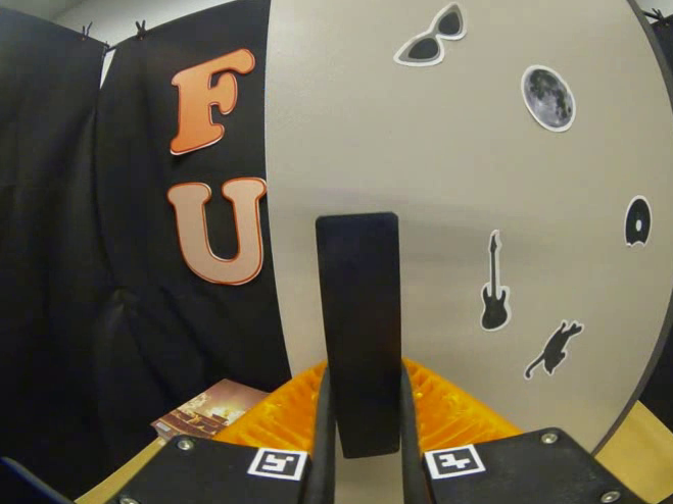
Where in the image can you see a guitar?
[492,291]

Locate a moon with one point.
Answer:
[548, 98]

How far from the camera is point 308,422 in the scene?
0.322ft

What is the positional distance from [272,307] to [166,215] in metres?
0.427

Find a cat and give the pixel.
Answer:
(554,349)

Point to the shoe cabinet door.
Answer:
(461,182)

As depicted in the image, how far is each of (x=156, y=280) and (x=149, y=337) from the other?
0.724 feet

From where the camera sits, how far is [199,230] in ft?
2.818

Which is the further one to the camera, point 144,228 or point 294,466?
point 144,228

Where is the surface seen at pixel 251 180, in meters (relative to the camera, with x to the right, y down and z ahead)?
(-0.216, -0.203, 0.805)

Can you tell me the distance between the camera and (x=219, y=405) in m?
0.600

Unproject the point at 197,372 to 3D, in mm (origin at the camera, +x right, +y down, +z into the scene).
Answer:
(-440, 440, 927)

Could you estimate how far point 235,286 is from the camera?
865mm

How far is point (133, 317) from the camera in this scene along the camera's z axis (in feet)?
3.004

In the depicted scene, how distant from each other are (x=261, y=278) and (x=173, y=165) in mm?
448

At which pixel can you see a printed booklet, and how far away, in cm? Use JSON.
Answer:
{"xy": [202, 414], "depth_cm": 55.0}

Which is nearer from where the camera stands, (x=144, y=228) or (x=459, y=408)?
(x=459, y=408)

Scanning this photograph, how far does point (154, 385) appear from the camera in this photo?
0.897m

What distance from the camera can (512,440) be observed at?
0.067 metres

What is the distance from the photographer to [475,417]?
0.090m

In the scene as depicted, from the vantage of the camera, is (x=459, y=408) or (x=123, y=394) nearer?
(x=459, y=408)

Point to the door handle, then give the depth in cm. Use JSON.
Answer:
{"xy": [359, 335], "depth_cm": 13.3}

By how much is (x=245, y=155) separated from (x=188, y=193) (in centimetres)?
20.8
